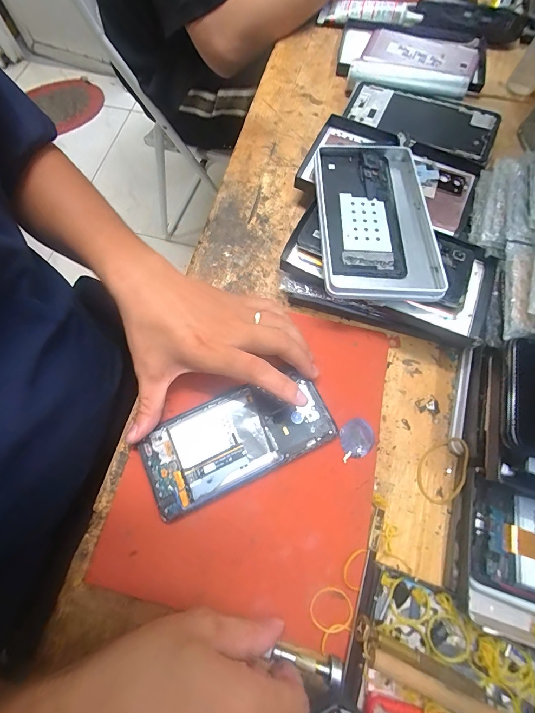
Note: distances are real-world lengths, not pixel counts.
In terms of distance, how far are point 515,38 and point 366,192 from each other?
327 mm

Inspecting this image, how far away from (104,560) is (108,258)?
243mm

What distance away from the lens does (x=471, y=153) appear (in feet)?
1.12

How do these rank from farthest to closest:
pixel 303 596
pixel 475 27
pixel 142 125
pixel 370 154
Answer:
pixel 142 125 > pixel 475 27 > pixel 370 154 > pixel 303 596

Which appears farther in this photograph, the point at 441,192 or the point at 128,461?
the point at 441,192

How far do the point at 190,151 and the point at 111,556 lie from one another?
78.5 centimetres

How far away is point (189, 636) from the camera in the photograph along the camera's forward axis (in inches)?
7.83

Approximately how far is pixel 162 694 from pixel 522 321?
0.32 metres

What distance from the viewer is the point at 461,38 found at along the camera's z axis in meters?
0.42

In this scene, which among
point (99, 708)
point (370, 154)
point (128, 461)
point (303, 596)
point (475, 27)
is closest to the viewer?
point (99, 708)

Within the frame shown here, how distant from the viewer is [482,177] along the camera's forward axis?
322 mm

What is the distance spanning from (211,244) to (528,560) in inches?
14.39

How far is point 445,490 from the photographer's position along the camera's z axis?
0.29 meters

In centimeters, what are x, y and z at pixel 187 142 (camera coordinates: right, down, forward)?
(-18.2, -48.3, 70.9)

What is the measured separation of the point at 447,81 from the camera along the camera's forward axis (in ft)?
1.22

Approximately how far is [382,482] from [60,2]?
1734 millimetres

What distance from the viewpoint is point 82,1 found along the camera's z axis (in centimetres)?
48.2

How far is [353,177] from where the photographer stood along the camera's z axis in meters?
0.33

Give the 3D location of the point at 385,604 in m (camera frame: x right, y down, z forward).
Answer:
(0.086, 0.182, 0.261)

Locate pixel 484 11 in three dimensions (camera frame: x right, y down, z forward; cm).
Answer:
(25.5, -40.8, 37.7)

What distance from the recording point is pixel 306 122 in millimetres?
400

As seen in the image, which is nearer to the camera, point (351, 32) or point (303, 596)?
point (303, 596)
